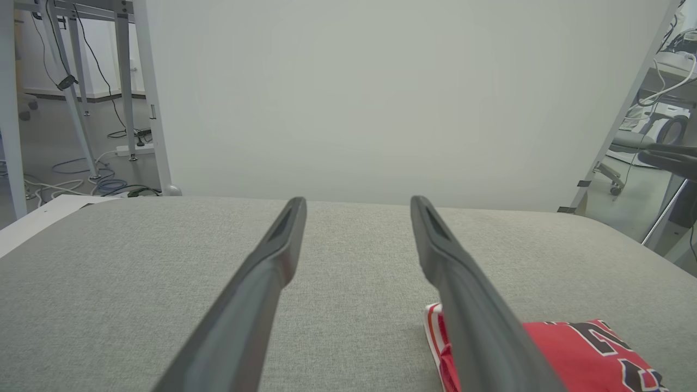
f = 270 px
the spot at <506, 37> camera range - 59.1cm.
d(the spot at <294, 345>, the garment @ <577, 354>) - 24.8cm.
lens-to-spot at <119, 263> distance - 30.0cm.
